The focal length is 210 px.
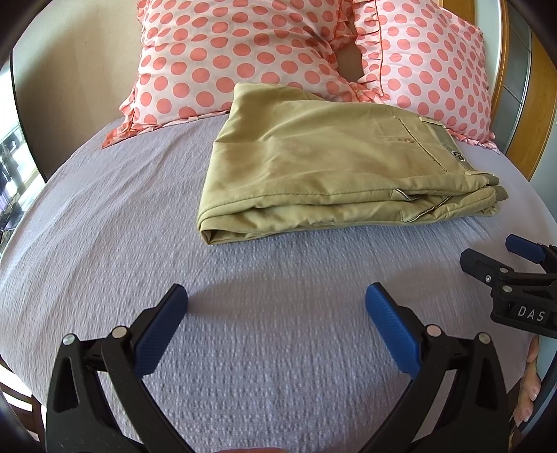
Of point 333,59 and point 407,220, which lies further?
point 333,59

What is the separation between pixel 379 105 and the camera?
25.4cm

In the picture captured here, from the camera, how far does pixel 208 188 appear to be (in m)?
0.147

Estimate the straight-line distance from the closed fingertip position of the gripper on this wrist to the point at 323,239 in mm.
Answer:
44

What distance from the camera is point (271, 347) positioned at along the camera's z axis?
9.8 centimetres

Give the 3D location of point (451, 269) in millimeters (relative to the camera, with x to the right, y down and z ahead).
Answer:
(136, 32, 123)

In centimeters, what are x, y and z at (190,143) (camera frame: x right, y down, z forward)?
(-11.2, -10.8, 24.4)

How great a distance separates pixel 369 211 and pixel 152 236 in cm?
15.8

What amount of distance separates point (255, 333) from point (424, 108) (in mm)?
466

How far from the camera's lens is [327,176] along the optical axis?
0.137m

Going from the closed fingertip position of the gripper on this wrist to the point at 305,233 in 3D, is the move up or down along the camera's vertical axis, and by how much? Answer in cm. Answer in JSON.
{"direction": "up", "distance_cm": 3.1}

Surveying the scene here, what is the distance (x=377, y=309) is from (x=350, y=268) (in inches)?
1.47

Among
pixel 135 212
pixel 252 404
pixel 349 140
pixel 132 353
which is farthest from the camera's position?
pixel 349 140

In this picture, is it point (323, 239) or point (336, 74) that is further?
point (336, 74)

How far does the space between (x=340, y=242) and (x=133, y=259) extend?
0.493ft

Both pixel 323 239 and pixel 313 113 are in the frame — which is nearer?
pixel 323 239

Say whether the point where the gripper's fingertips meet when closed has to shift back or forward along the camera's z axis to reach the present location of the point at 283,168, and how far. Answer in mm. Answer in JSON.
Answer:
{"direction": "forward", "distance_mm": 29}

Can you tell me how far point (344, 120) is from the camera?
0.239 m

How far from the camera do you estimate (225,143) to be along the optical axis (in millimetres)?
199

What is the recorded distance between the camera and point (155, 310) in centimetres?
8.1

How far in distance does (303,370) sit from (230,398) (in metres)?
0.039

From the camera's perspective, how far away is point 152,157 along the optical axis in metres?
0.226

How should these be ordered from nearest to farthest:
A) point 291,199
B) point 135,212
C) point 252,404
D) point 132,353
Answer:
point 132,353 → point 252,404 → point 291,199 → point 135,212

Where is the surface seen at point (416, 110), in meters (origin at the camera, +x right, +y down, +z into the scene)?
(0.276, -0.232, 0.308)

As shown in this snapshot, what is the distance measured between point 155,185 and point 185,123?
6.38 inches

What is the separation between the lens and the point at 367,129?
232mm

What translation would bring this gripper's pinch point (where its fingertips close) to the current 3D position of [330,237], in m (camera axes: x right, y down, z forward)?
(0.037, -0.028, 0.015)
